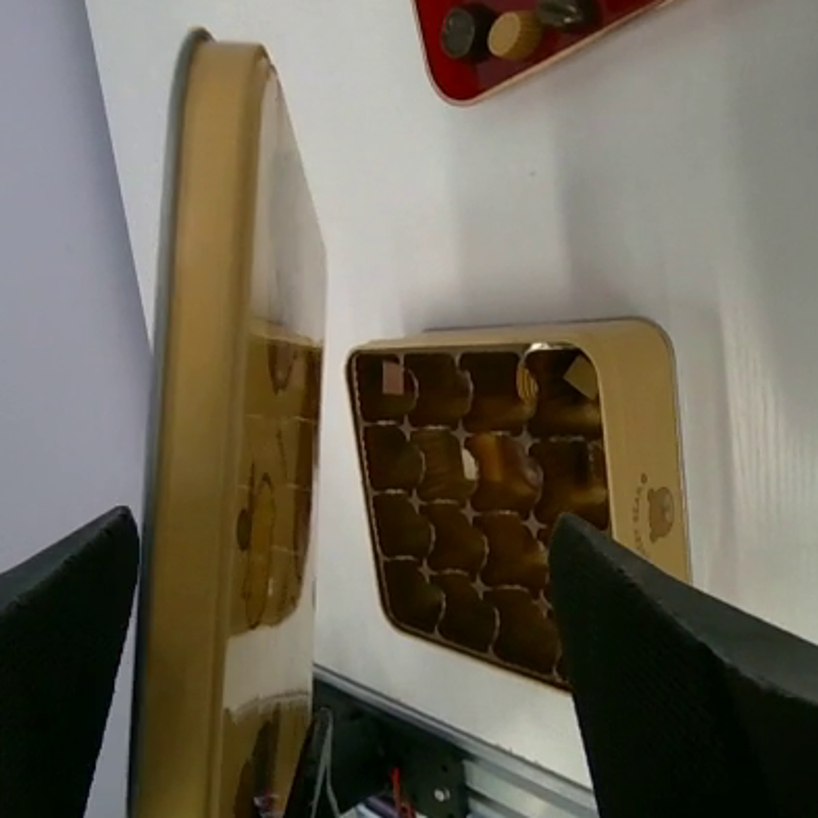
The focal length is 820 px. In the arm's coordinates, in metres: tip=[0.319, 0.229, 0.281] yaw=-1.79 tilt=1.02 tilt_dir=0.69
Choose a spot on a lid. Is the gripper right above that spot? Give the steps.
Lid: pixel (221, 700)
Going straight down, the gripper lands at: (341, 528)
Offset right in the picture: about 0.012 m (measured parallel to the ground, though from here the point appears left of the landing spot)
Offset up in the picture: about -0.016 m
Picture right, in the arm's axes = (cos(yaw), sin(yaw)) = (cos(-1.79), sin(-1.79)) = (-0.217, -0.976)
Picture up, in the arm's axes = (-sin(yaw), cos(yaw)) = (0.976, -0.217)
Move = offset right * picture right + offset up * picture up = 0.012 * (-0.217, -0.976) + (-0.016) * (0.976, -0.217) = (-0.018, -0.008) m
New position = tip + move = (0.319, 0.229) + (-0.018, -0.008) = (0.301, 0.221) m
Distance to move = sqrt((-0.018)^2 + (-0.008)^2) = 0.01970 m
Lined up (within 0.02 m)? 0.01970 < 0.02, so yes
